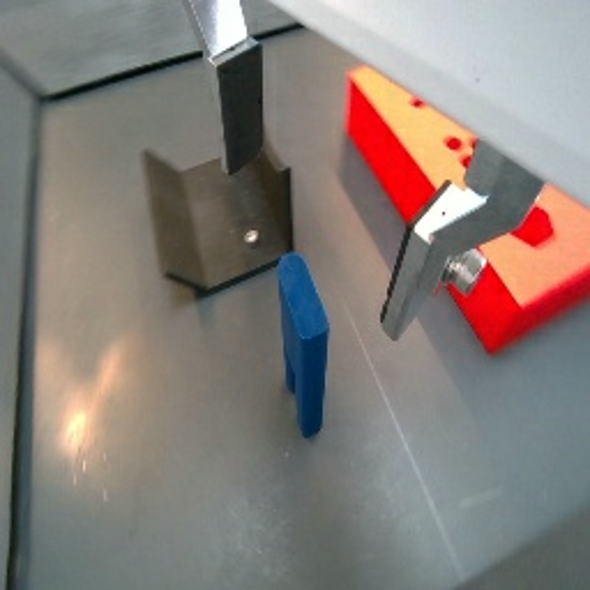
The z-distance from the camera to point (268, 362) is 27.3 cm.
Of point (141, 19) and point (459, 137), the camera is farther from point (141, 19).
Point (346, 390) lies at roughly 26.1 cm from the camera.
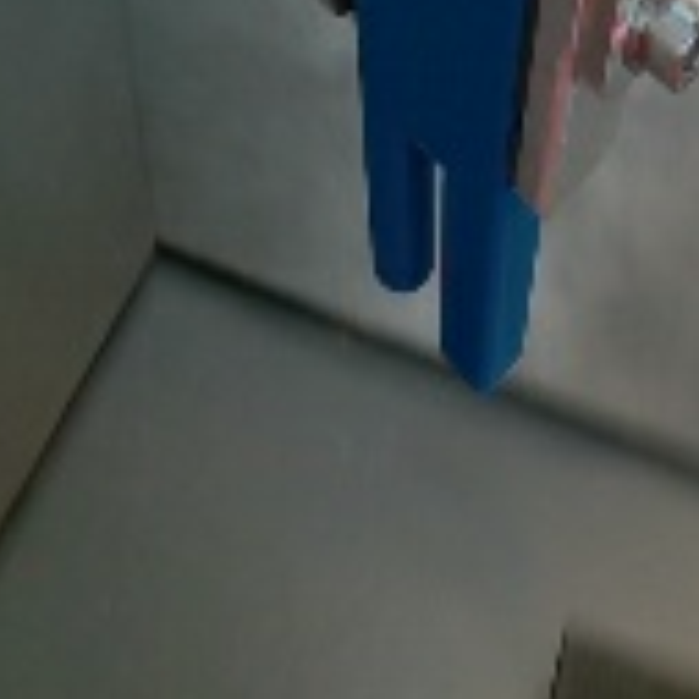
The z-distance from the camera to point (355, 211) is 42.6 cm.
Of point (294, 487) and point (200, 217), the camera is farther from point (200, 217).
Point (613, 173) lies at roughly 42.5 cm from the camera.
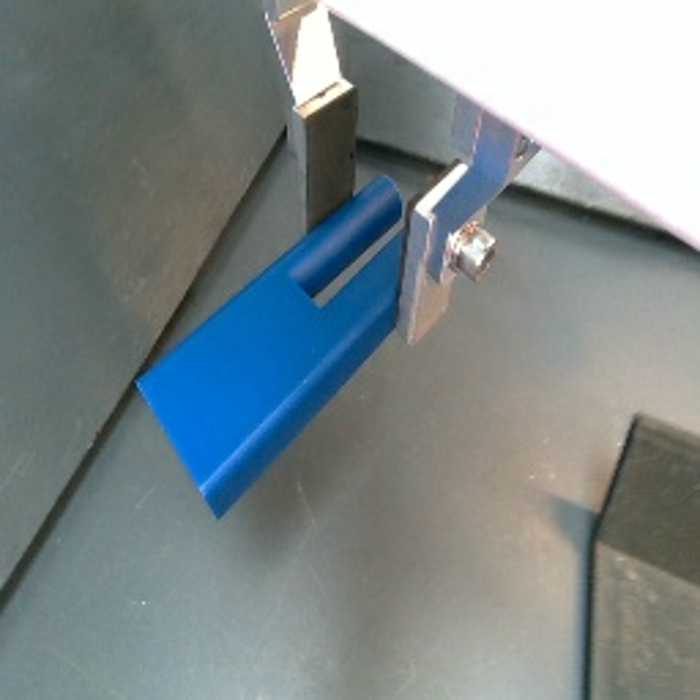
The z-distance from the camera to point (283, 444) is 12.5 cm.
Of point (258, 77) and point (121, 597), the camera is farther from point (258, 77).
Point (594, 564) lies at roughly 16.3 cm from the camera.
